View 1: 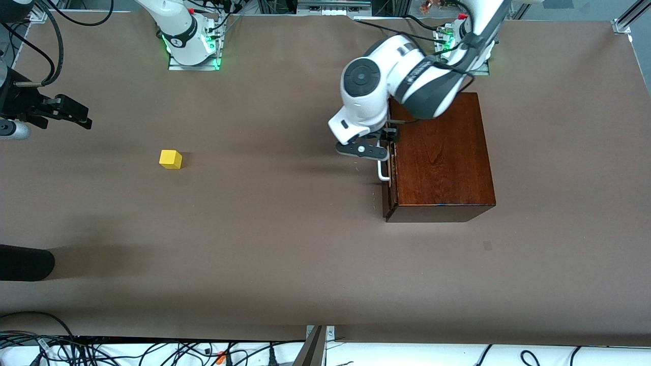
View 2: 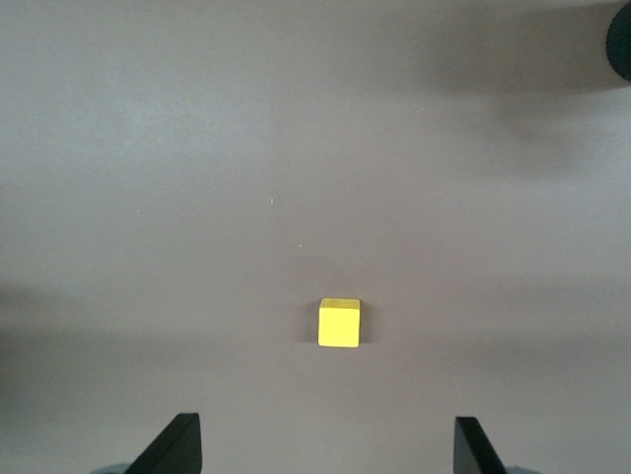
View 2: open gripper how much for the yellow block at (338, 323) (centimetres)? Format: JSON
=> {"estimate_cm": 5.0}
